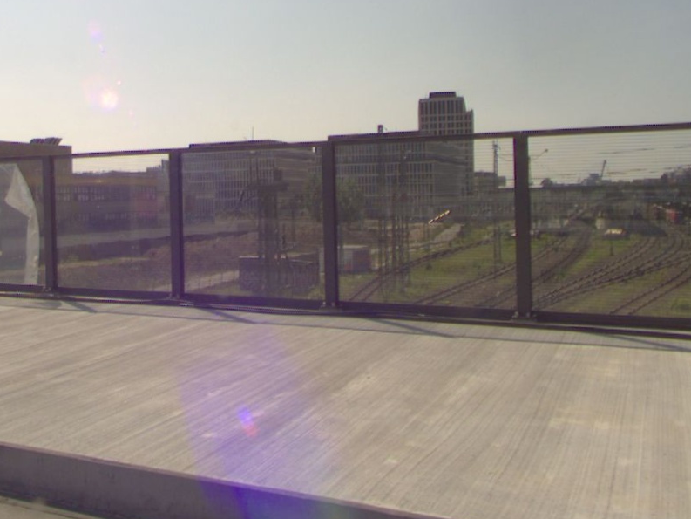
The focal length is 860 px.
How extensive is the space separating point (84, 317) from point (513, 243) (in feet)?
14.9

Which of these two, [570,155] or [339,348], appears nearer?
[339,348]

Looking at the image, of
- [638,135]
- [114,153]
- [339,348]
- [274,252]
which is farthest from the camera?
[274,252]

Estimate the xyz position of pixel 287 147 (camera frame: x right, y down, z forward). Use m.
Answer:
(-0.68, -1.22, 9.79)

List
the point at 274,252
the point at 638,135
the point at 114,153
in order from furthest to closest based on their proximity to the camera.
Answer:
the point at 274,252, the point at 114,153, the point at 638,135

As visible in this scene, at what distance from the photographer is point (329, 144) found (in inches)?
378

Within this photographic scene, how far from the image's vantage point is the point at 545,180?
353 inches

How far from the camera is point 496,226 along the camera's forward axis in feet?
30.0

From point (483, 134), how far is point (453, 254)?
1.20m

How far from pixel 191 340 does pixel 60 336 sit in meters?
1.31

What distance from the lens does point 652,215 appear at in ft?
28.4

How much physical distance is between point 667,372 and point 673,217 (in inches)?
85.2

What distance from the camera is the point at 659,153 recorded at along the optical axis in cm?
862

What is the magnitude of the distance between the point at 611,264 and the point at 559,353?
5.23ft

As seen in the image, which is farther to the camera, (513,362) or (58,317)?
(58,317)

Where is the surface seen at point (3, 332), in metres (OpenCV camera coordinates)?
(-3.39, 0.73, 8.12)

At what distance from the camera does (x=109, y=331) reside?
27.4 feet

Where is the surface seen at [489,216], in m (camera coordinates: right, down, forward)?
(1.41, -0.43, 9.24)

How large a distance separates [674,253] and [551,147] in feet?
4.63

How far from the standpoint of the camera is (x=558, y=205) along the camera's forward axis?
29.2 feet

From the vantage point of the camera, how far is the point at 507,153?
8894mm

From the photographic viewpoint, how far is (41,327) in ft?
27.8

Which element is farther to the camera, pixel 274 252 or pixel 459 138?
pixel 274 252
